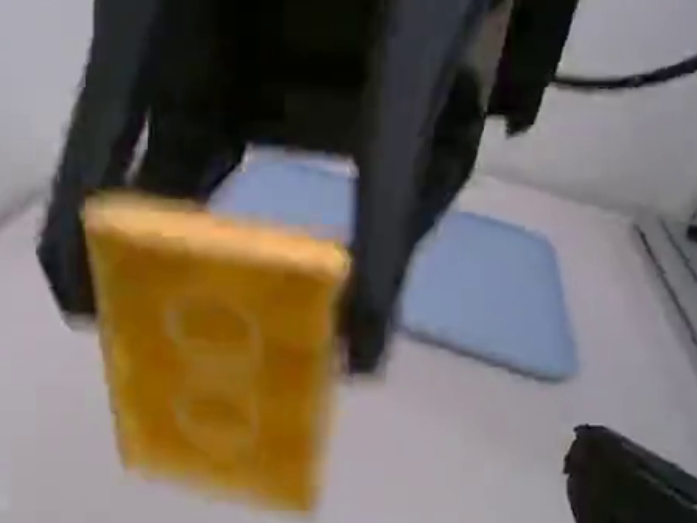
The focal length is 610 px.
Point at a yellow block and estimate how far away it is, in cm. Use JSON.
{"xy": [215, 354], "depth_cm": 7.7}
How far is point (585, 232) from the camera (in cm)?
81.1
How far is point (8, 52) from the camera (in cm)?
54.1
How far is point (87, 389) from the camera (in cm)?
43.3
